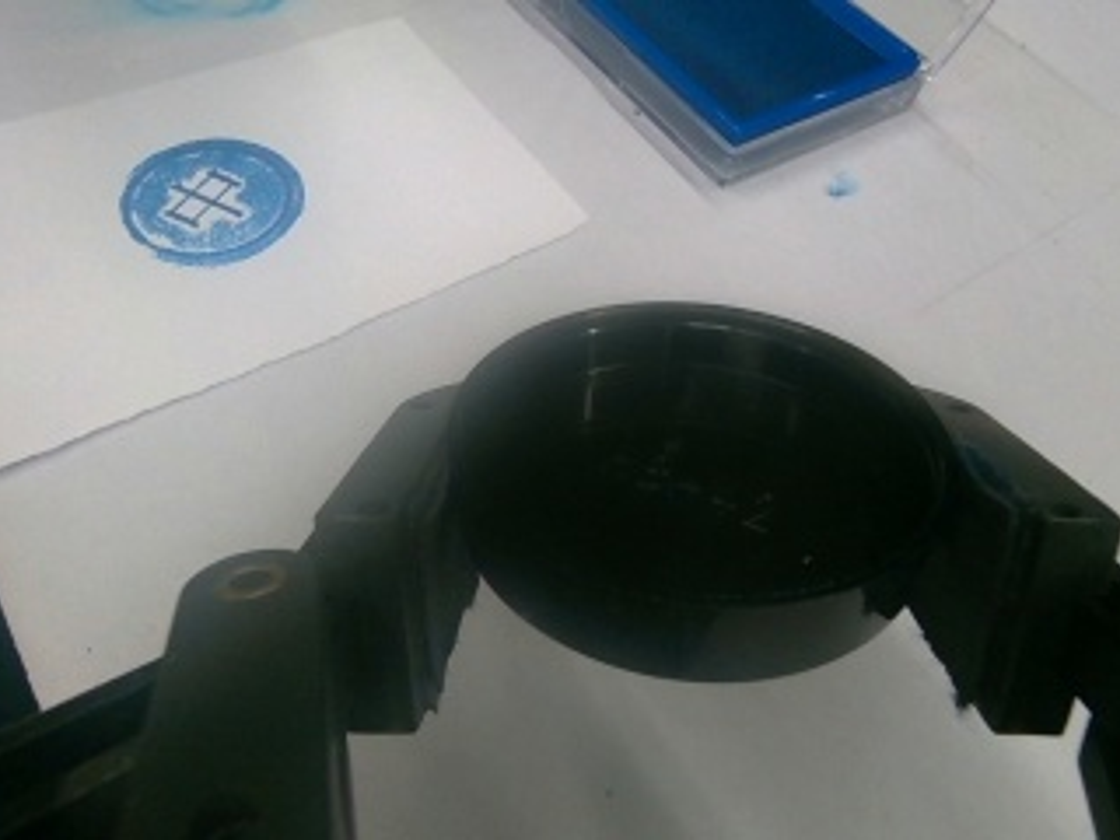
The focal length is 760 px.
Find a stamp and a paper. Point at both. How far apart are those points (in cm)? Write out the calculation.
Stamp: pixel (215, 190), depth: about 19.4 cm
Paper: pixel (138, 239), depth: about 18.2 cm
Gap in the image plane: about 2.0 cm
Depth gap = 19.4 - 18.2 = 1.2 cm
Distance = sqrt(gap in the image plane^2 + depth gap^2) = sqrt(2.0^2 + 1.2^2) = 2.3 cm
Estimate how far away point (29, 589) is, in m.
0.138
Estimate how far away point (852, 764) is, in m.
0.142
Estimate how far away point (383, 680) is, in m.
0.069
